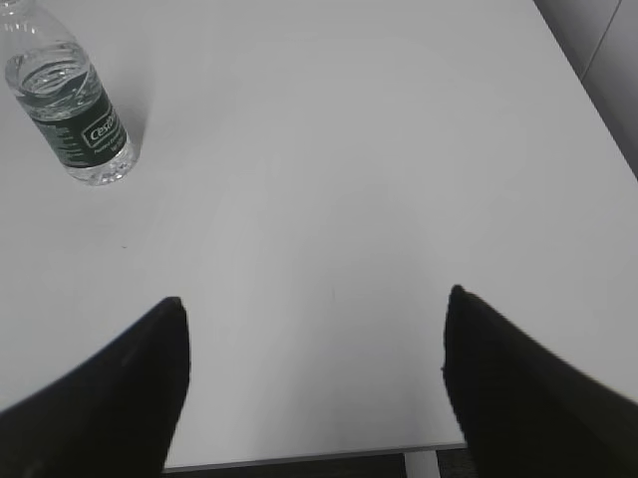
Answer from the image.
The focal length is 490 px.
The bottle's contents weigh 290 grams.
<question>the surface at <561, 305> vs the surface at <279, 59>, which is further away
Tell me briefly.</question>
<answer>the surface at <279, 59></answer>
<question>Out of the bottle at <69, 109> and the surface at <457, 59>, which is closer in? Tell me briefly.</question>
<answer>Should be the bottle at <69, 109>.</answer>
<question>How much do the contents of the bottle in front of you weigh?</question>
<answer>The contents of the bottle weigh 290 grams.</answer>
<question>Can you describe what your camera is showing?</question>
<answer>A clear bottle with a dark green label stands near the upper left corner of a mostly empty white table, with my dark gripper fingers in the foreground.</answer>
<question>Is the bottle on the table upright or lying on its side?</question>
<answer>Upright</answer>
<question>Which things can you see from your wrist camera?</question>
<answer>I can see a clear plastic bottle with a green label, a white tabletop and the two dark fingers of my gripper.</answer>
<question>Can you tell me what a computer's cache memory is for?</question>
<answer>Cache memory keeps frequently used data close to the processor so it can be reached quickly.</answer>
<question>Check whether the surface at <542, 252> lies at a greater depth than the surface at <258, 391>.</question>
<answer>yes</answer>
